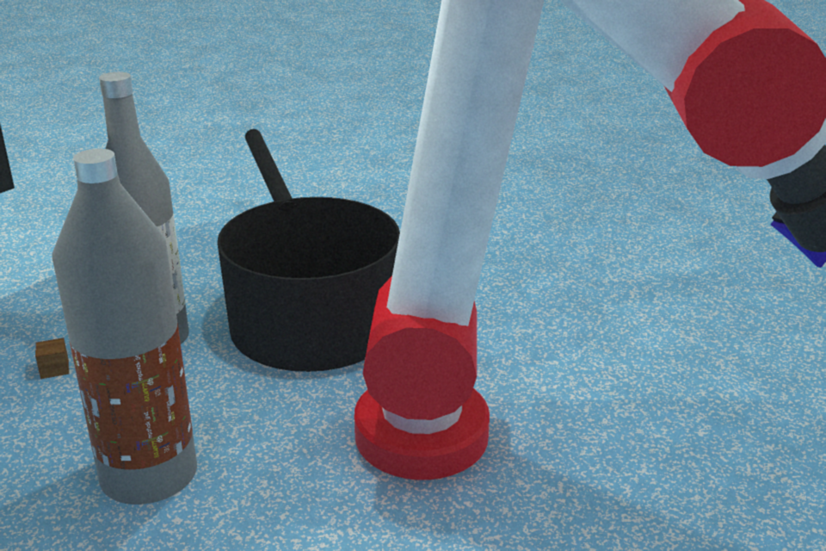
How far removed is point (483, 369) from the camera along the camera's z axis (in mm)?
1008

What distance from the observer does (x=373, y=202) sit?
1.38 meters

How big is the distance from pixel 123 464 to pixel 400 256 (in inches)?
11.69

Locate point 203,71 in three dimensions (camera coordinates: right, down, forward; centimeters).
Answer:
(-43.0, -41.7, 192.3)

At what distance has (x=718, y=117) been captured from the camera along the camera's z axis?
63.8 cm

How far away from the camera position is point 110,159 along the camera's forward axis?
27.87 inches

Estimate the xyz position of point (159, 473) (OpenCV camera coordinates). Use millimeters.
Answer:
(-221, 173, 818)

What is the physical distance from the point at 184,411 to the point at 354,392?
20.5 centimetres

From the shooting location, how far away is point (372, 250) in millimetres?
1118

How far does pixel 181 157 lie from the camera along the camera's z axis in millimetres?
1521

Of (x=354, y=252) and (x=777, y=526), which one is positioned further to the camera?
(x=354, y=252)

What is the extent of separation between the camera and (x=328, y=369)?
100.6 centimetres

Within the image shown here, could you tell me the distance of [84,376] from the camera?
76.9 centimetres

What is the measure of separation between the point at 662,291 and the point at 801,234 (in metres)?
0.42

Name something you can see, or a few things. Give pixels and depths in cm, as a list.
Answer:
- bottle [124, 337]: 74.3 cm
- cube [52, 358]: 98.2 cm

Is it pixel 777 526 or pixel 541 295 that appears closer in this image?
pixel 777 526

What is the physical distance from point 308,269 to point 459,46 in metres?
0.53

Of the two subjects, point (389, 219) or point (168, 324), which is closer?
point (168, 324)
